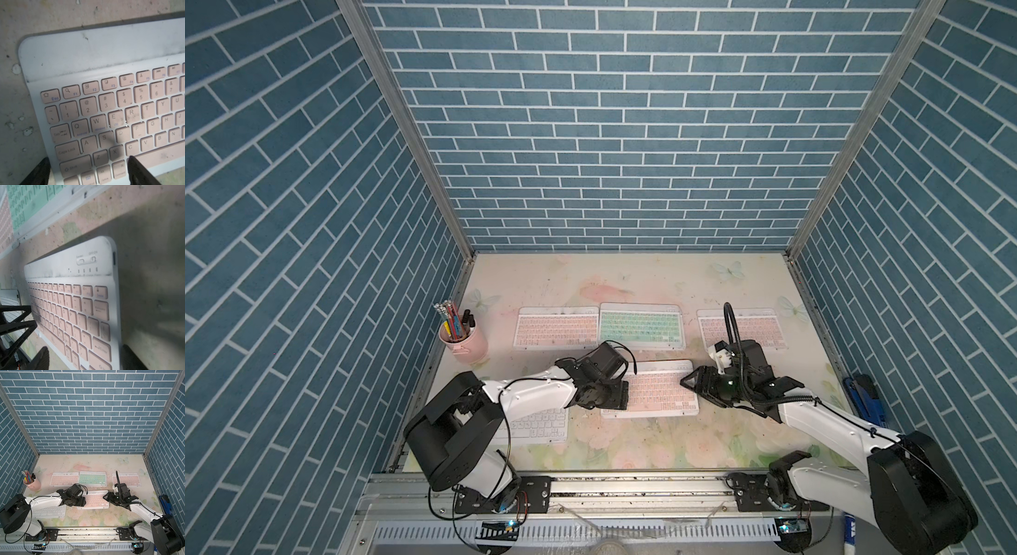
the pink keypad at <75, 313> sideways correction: Left: 0.7 cm.
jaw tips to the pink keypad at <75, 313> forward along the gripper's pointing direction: 4.3 cm.
